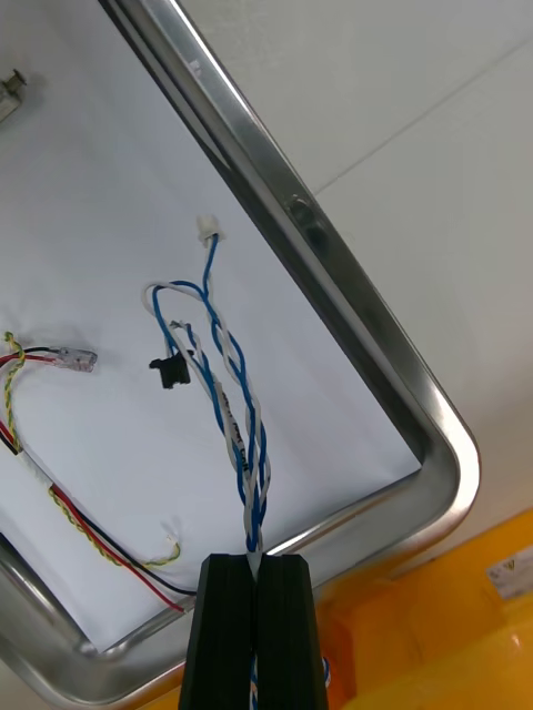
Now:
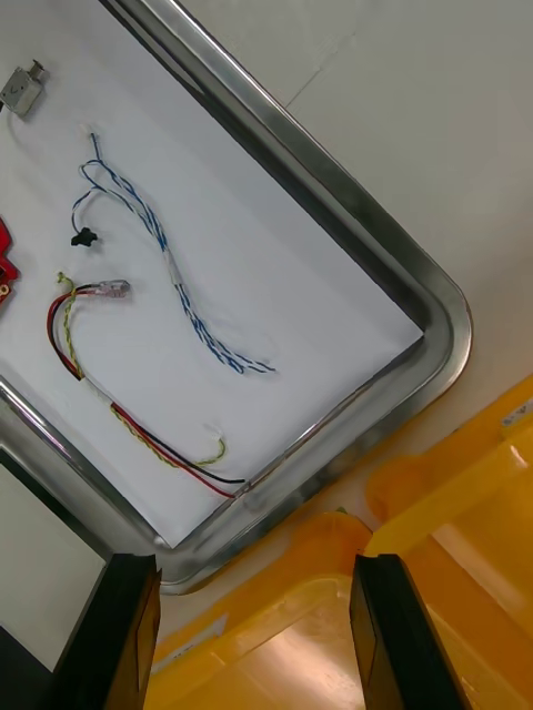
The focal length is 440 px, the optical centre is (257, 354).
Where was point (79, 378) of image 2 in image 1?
[15, 452]
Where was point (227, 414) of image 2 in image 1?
[188, 515]
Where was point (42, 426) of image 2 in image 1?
out of view
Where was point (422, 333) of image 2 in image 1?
[420, 465]
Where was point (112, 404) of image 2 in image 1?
[52, 486]
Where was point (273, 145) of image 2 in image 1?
[297, 241]
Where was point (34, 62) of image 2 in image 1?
[15, 73]
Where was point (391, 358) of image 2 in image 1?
[382, 484]
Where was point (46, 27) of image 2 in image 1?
[37, 34]
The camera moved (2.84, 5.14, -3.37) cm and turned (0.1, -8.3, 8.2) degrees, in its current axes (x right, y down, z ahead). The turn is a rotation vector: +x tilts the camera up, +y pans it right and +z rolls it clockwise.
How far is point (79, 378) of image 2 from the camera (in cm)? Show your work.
Same point in image 1: (15, 452)
Lens distortion: small
With the camera's turn undone = (15, 452) rotated by (-0.1, 8.3, -8.2) degrees = (107, 474)
Disparity in y = 474 - 378 = 96 px
Pixels from centre = 474 - 354 = 120 px
Depth = (focal length · move down - pixels from centre · move ahead) / disparity = (440 · 5.14 - 120 · (-3.37)) / 96 = (2261.6 - (-404.4)) / 96 = 2666 / 96 = 27.8 cm
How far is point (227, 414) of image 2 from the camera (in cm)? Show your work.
Same point in image 1: (188, 515)
Lens distortion: small
With the camera's turn undone = (188, 515) rotated by (-0.1, 8.3, -8.2) degrees = (276, 518)
Disparity in y = 518 - 414 = 104 px
Pixels from centre = 518 - 354 = 164 px
Depth = (focal length · move down - pixels from centre · move ahead) / disparity = (440 · 5.14 - 164 · (-3.37)) / 104 = (2261.6 - (-552.68)) / 104 = 2814.28 / 104 = 27.1 cm
